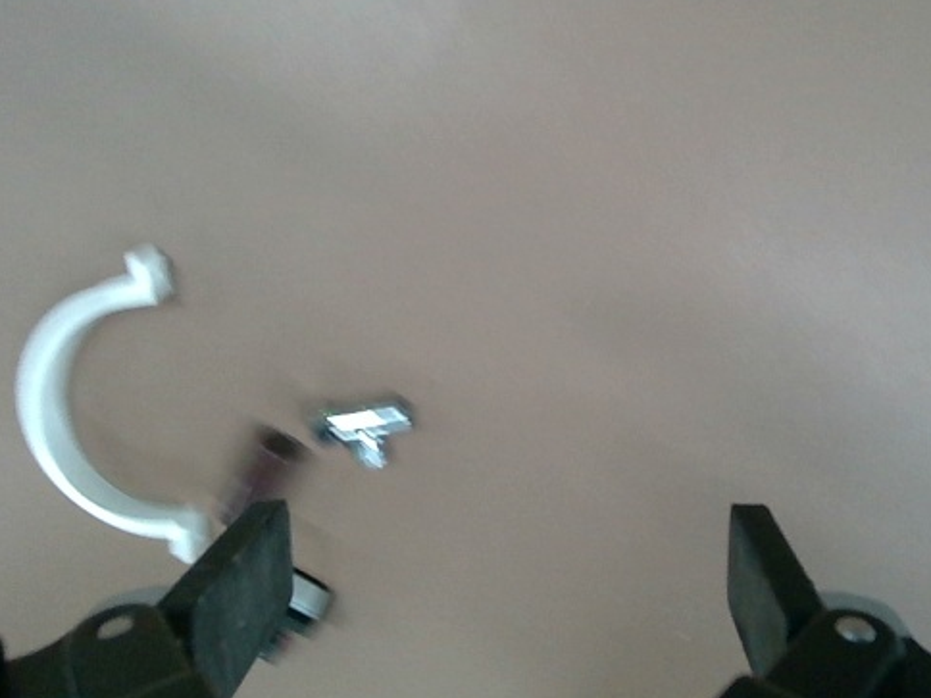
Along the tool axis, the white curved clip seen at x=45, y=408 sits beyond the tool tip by 29.8 cm.
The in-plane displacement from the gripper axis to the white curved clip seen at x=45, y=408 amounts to 31.3 cm to the left and 5.6 cm down.
